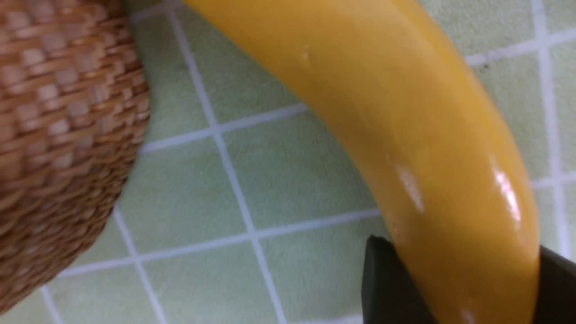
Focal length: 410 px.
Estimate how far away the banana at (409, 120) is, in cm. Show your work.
Actual span ~ 3.1 cm
Edges: (354, 164), (471, 72)
Span in the image = sqrt((471 - 354)**2 + (164 - 72)**2) = 149 px
Distance from the camera = focal length * actual span / span in the image = 410 * 3.1 / 149 = 8.5 cm
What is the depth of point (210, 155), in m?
0.13
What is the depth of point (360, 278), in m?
0.14
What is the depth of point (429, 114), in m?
0.08
